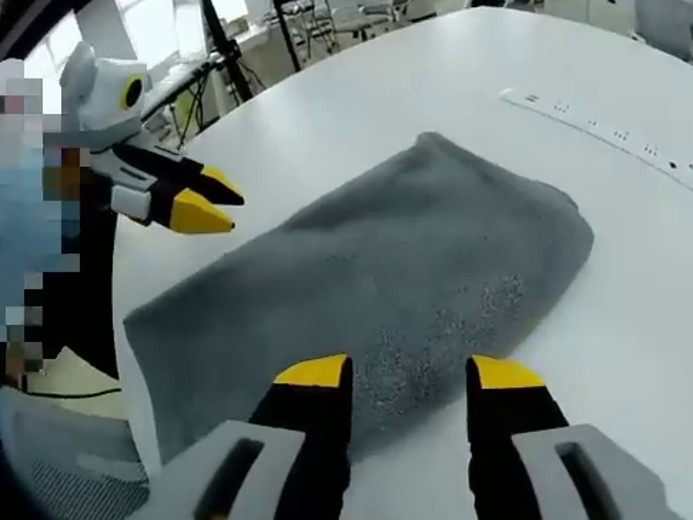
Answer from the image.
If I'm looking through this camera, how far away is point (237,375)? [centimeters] around 18.9 centimeters
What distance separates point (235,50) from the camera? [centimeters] around 61.6 centimeters
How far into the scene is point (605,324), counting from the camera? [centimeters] around 13.5 centimeters
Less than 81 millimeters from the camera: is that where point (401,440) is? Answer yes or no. no
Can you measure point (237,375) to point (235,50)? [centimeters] around 78.4 centimeters
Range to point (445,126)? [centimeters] around 29.6 centimeters
